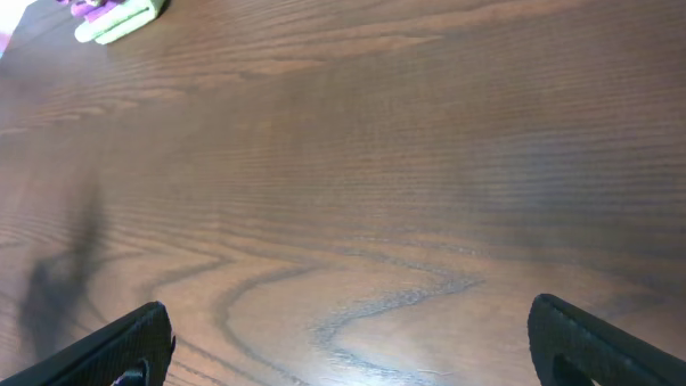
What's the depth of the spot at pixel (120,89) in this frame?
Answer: Maybe 48.8 cm.
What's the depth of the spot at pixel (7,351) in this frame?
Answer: Maybe 41.2 cm.
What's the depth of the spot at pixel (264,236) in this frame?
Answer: Maybe 29.5 cm.
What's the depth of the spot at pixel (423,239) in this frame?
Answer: Maybe 23.5 cm.
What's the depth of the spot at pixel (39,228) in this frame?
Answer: Maybe 46.8 cm.
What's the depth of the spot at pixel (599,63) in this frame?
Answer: Maybe 22.0 cm.
